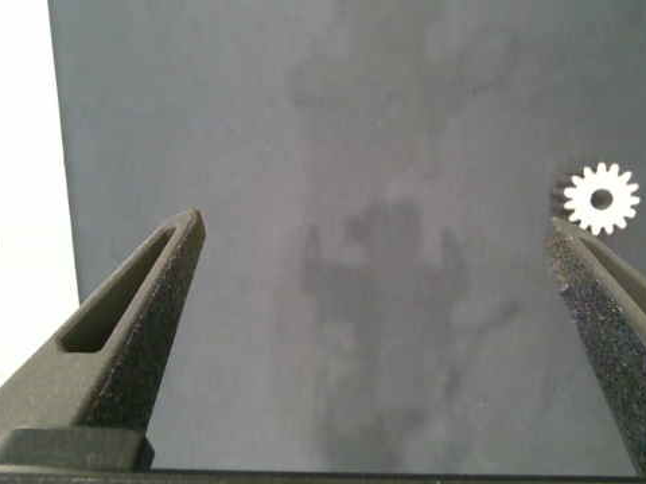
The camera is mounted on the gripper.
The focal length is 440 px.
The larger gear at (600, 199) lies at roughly 12.4 in from the camera.
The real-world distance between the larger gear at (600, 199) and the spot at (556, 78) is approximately 3.9 in.
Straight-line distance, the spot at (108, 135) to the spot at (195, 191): 3.6 in.
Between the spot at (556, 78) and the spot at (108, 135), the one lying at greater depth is the spot at (108, 135).
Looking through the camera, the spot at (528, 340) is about 13.8 in away.
